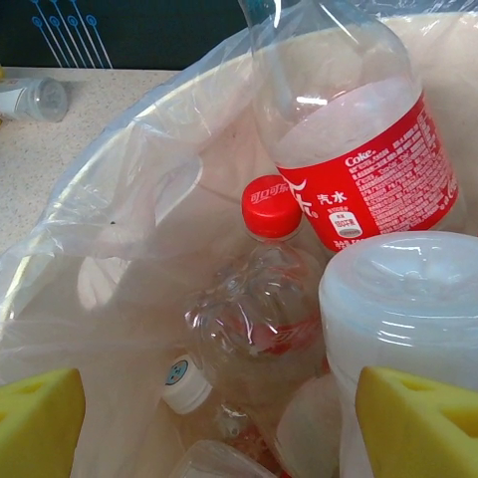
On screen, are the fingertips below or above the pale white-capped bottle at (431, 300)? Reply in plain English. In the shot, the fingertips are below the pale white-capped bottle at (431, 300).
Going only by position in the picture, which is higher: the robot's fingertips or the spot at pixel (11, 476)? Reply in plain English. In the picture, the robot's fingertips appear higher than the spot at pixel (11, 476).
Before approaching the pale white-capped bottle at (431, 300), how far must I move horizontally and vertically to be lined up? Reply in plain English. It needs 2.2 inches to the right and 0.5 inches up.
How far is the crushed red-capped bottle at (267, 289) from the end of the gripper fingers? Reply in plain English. The fingertips are 3.0 inches from the crushed red-capped bottle at (267, 289).
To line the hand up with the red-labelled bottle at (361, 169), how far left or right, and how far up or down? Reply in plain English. 2.0 inches to the right and 1.3 inches up, roughly.
